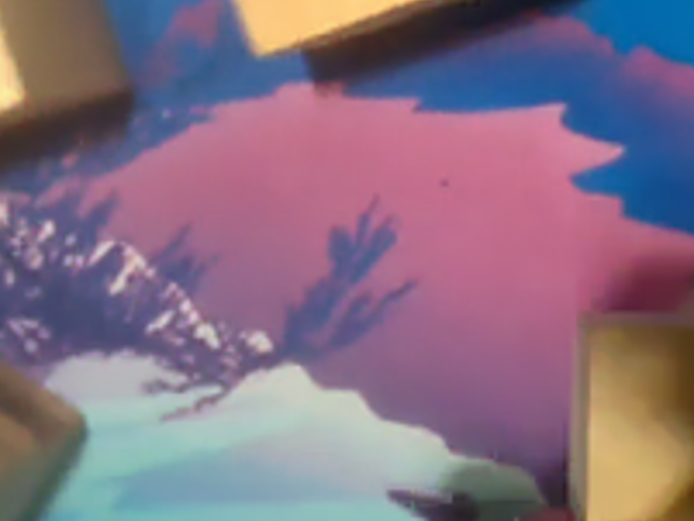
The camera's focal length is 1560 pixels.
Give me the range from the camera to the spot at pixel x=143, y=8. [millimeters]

It's roughly 325 mm from the lens.

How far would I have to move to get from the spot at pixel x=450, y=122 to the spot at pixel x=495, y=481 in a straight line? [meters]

I get 0.076 m.

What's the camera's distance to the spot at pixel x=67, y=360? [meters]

The depth is 0.342 m.

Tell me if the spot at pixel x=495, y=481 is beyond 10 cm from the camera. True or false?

True

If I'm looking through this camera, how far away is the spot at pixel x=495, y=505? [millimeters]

Maybe 331 mm.

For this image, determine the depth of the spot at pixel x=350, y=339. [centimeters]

Looks like 33.0 cm.

